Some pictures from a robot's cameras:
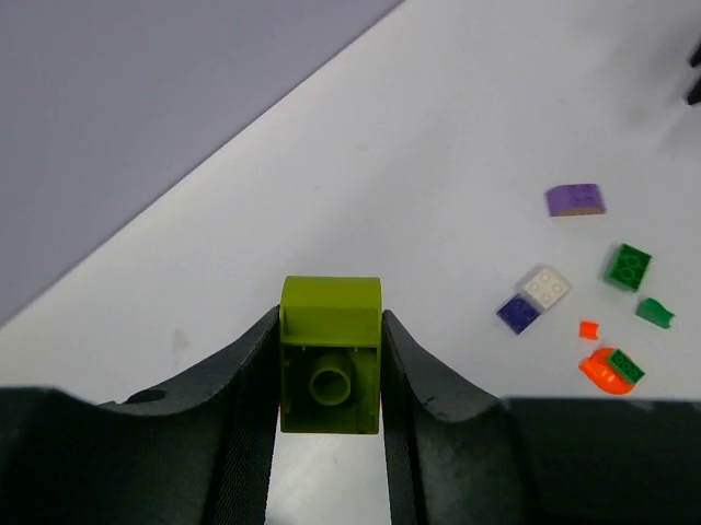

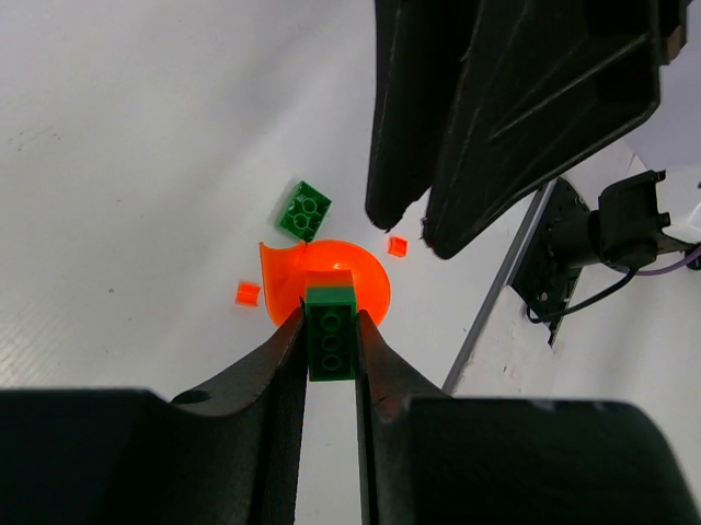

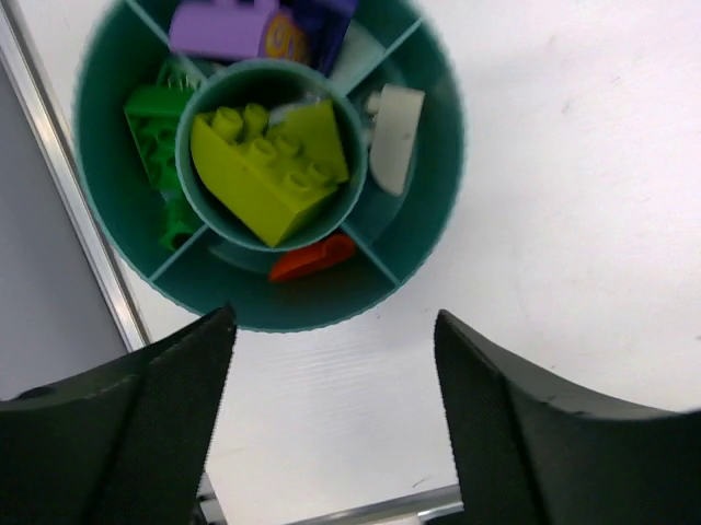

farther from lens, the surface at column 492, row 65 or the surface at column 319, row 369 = the surface at column 319, row 369
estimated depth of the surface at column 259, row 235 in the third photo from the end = 52.4 cm
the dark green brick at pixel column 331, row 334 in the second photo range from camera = 11.6 cm
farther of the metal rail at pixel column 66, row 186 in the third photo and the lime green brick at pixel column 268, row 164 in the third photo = the metal rail
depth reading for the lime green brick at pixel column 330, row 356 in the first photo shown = 13.7 cm
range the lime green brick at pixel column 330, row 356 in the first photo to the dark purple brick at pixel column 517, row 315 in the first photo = 36.8 cm
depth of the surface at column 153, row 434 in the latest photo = 9.1 cm
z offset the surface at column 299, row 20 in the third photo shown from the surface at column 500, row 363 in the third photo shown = 6.9 cm
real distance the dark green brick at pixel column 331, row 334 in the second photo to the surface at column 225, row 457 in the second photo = 7.6 cm
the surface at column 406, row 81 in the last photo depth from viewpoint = 19.7 cm
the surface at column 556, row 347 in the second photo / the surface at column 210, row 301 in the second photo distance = 42.7 cm
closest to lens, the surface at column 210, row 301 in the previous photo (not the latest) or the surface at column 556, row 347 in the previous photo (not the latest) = the surface at column 210, row 301 in the previous photo (not the latest)
